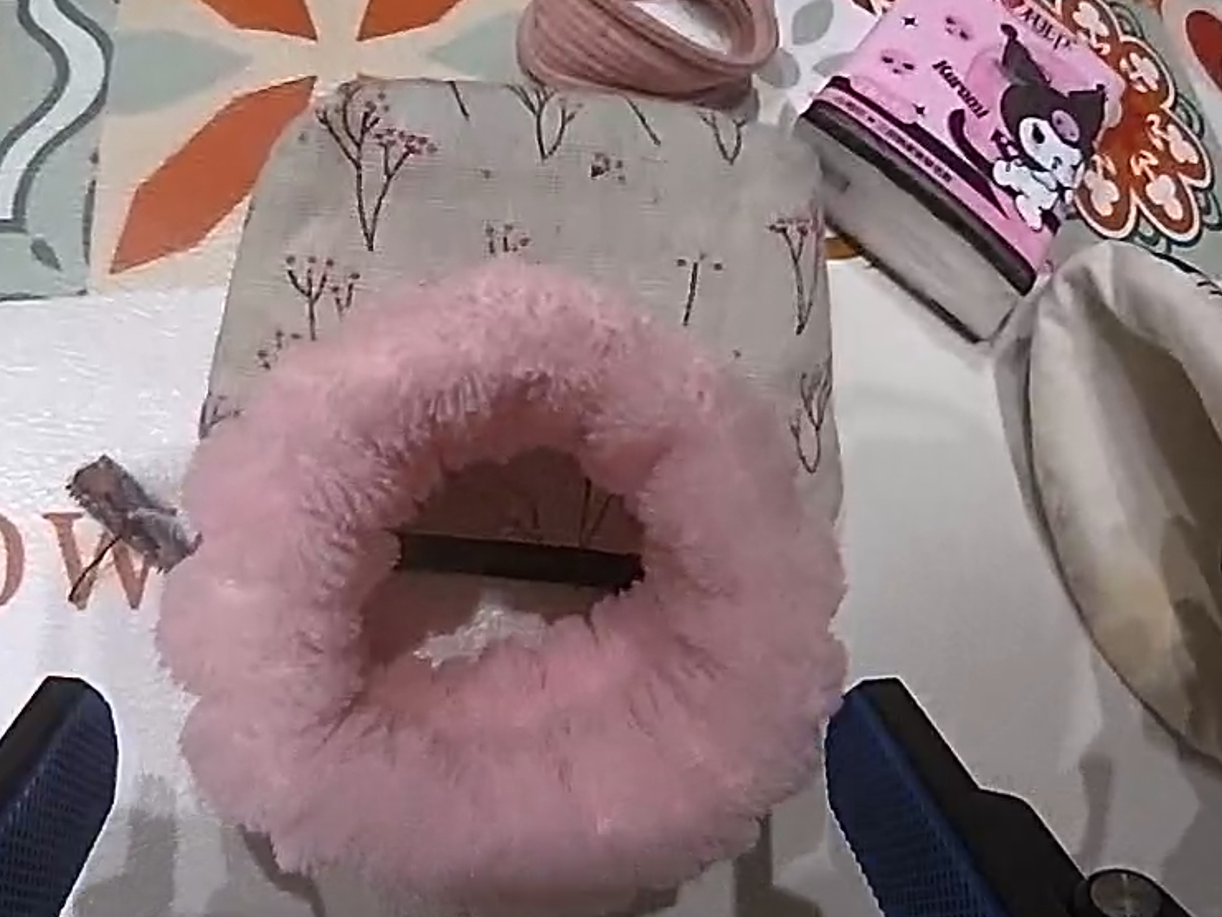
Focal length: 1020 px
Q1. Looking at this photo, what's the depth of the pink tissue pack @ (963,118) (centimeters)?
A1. The distance from the camera to the pink tissue pack @ (963,118) is 16.2 centimeters.

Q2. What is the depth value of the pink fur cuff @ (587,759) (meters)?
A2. The distance from the camera to the pink fur cuff @ (587,759) is 0.107 meters.

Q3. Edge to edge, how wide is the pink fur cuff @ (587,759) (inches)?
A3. The span of the pink fur cuff @ (587,759) from edge to edge is 2.7 inches.

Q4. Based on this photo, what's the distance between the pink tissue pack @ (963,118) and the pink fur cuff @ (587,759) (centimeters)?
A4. The vector from the pink tissue pack @ (963,118) to the pink fur cuff @ (587,759) has a length of 13.1 centimeters.

